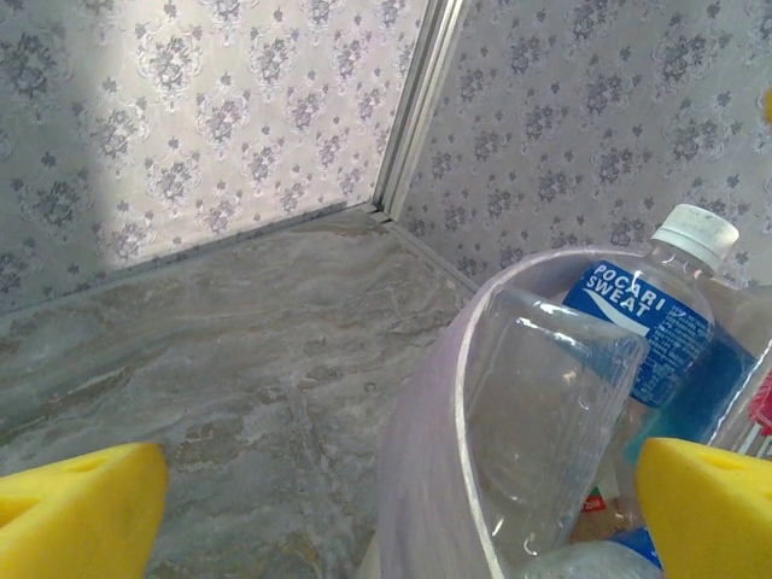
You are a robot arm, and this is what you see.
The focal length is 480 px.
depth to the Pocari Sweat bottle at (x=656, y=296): 202 millimetres
